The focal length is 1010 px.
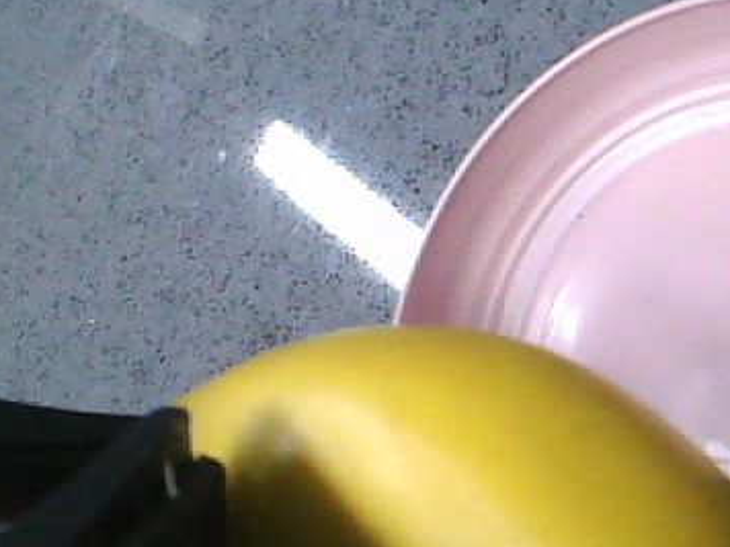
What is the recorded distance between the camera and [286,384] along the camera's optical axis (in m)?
0.117

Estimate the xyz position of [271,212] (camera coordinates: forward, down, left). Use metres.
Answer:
(0.413, -0.025, 0.038)

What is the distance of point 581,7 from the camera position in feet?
1.077

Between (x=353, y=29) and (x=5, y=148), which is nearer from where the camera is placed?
(x=353, y=29)

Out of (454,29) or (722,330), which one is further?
(454,29)

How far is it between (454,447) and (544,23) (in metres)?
0.266

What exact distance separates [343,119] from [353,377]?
29.7 cm

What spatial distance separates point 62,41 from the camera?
0.586 meters

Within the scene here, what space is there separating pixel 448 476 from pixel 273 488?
0.072ft

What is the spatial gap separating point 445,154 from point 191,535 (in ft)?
0.842

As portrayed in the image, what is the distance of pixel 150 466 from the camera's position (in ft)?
0.332

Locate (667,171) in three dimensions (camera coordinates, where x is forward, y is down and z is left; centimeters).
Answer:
(28.2, -2.9, -8.7)

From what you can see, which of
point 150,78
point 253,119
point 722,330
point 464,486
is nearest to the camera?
point 464,486

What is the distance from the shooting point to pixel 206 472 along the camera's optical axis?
0.374 ft

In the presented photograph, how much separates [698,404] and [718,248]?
42 millimetres

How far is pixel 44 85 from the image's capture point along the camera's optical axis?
586mm

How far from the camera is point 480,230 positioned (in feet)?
1.025

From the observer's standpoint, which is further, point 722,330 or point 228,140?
point 228,140

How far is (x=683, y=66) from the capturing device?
27.6cm

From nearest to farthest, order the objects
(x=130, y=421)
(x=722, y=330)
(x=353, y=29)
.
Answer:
(x=130, y=421) → (x=722, y=330) → (x=353, y=29)

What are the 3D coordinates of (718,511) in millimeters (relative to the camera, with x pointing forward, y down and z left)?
(92, 22, -32)

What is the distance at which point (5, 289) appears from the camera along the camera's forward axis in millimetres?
547

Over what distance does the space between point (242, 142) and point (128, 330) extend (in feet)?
0.321
